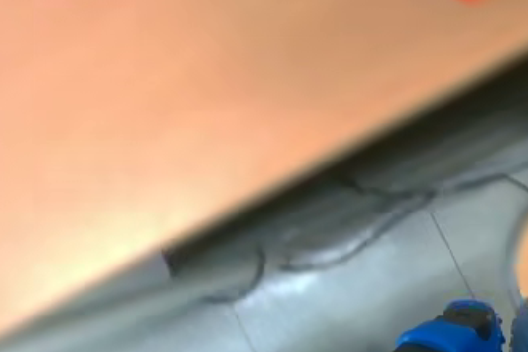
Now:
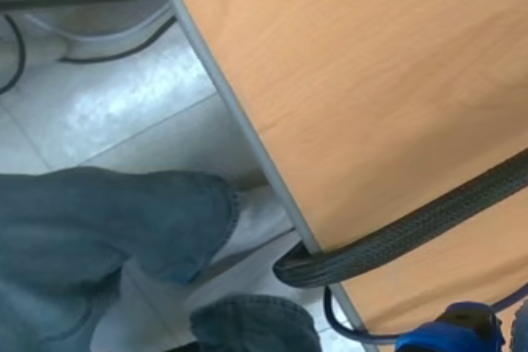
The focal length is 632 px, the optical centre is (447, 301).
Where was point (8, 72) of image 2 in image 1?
[248, 282]
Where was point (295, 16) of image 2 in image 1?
out of view
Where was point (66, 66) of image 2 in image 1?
[284, 273]
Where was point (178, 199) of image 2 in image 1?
out of view
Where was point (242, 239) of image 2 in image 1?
out of view
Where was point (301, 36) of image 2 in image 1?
out of view
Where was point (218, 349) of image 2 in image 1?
out of view
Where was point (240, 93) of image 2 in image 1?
out of view
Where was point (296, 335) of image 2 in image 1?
out of view
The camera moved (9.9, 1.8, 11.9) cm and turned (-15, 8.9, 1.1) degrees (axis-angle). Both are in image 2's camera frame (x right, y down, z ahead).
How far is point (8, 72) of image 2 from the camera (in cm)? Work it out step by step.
In image 1: (248, 282)
Lens distortion: too large to triangulate
Depth by eye ≈ 93.2 cm
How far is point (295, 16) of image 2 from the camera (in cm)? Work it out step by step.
In image 1: out of view, so can't triangulate
Depth by eye ≈ 27.4 cm
